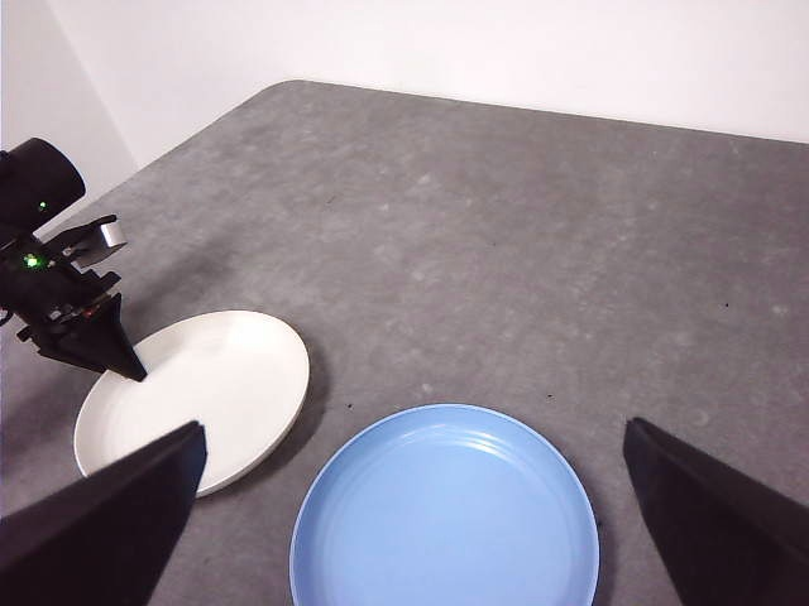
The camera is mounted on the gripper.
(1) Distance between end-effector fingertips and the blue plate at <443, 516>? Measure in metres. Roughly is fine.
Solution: 0.30 m.
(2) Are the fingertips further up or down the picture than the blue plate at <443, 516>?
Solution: Up.
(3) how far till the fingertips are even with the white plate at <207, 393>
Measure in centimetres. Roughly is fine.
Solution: Approx. 34 cm.
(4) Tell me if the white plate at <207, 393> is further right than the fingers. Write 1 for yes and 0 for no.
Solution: 0
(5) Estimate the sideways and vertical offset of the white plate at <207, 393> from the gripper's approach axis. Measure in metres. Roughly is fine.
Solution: Left: 0.18 m, down: 0.19 m.
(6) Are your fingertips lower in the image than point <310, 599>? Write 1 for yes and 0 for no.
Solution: 0.
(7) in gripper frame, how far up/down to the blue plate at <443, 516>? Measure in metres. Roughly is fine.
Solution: Down: 0.21 m.
